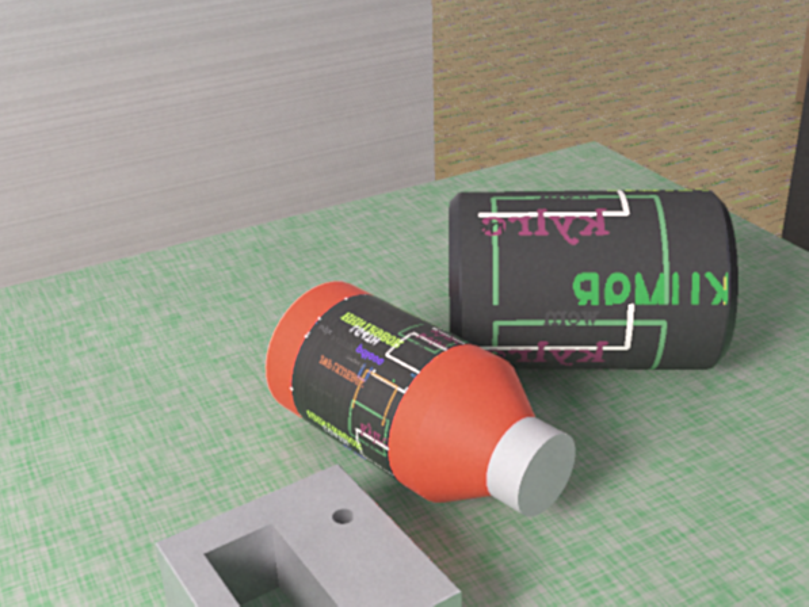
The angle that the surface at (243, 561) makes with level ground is 90°.
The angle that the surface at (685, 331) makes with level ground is 87°.
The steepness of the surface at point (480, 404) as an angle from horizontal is 37°.
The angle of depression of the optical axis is 31°.
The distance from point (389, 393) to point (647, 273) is 4.5 inches.
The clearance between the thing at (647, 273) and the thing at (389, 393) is 0.4 inches.
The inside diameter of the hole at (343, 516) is 0.3 inches.
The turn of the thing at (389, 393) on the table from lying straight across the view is 45°.
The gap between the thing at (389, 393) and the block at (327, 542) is 0.6 inches.
